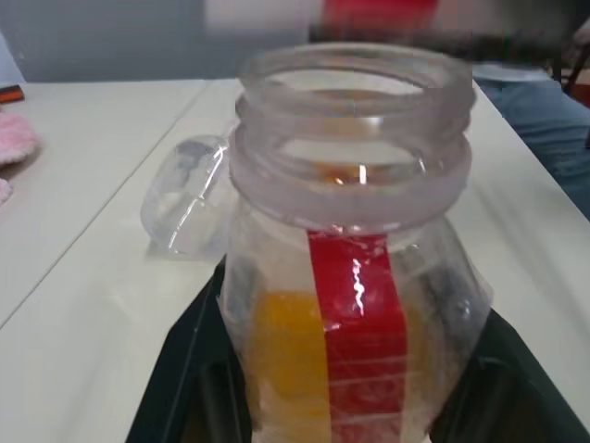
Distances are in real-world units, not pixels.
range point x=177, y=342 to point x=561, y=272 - 0.262 m.
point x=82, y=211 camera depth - 0.326 m.
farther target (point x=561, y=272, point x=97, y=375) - Point x=561, y=272.
